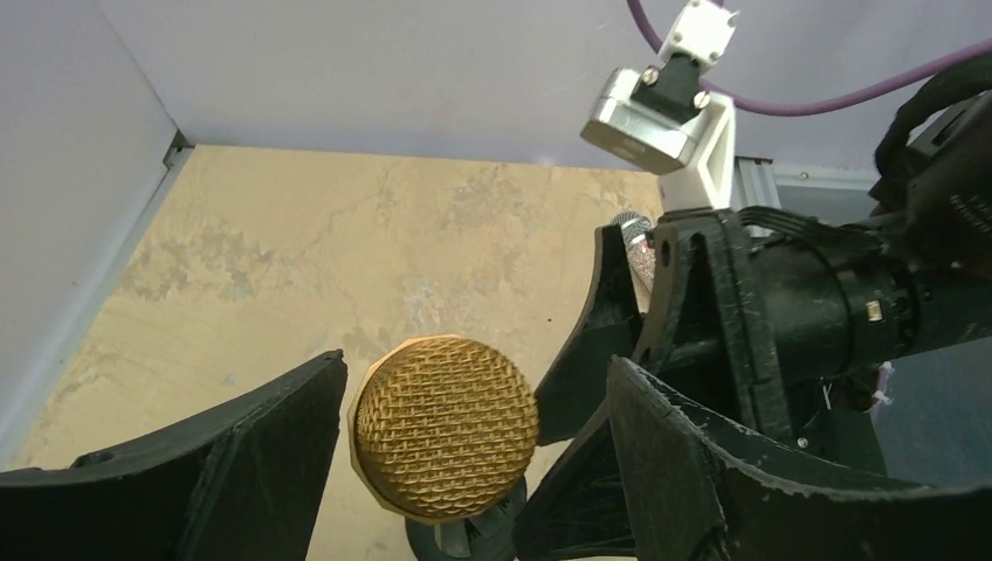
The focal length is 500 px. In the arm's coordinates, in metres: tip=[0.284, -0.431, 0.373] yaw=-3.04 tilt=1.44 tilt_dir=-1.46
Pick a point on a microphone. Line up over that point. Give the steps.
Microphone: pixel (442, 414)
Spot straight below the gripper: (508, 537)
Gap right in the picture ≈ -0.006 m
Gap up in the picture ≈ -0.021 m, ignoring height (the point only appears above the landing spot because of the viewpoint)
Picture right, in the arm's axes = (cos(yaw), sin(yaw)) = (cos(-3.04), sin(-3.04)) = (-0.995, -0.101)
Picture up, in the arm's axes = (-sin(yaw), cos(yaw)) = (0.101, -0.995)
Move = gap right * picture right + gap up * picture up = -0.006 * (-0.995, -0.101) + (-0.021) * (0.101, -0.995) = (0.004, 0.022) m
Target = tip + move = (0.284, -0.431) + (0.004, 0.022) = (0.288, -0.409) m
Length of the move = sqrt(0.004^2 + 0.022^2) = 0.022 m
Lined up before moving (within 0.02 m)? 0.022 >= 0.02, so no
